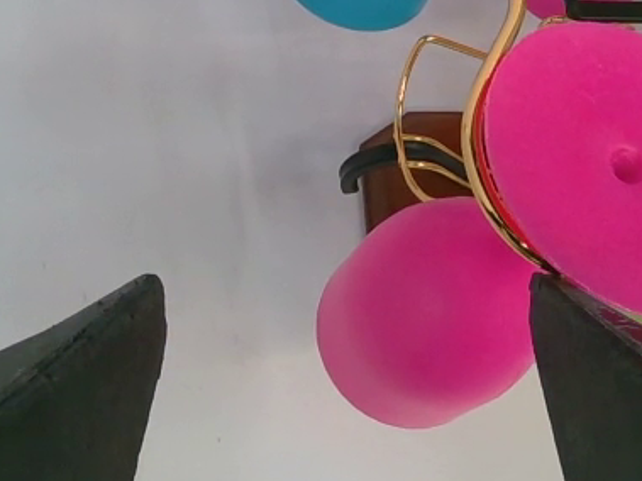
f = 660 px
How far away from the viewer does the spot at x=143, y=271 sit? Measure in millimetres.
411 mm

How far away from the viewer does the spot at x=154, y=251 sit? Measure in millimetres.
416 mm

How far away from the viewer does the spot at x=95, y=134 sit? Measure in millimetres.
442 mm

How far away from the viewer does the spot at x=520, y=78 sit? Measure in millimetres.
147 mm

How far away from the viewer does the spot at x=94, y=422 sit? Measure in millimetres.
111 mm

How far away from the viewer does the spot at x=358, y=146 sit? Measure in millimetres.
455 mm

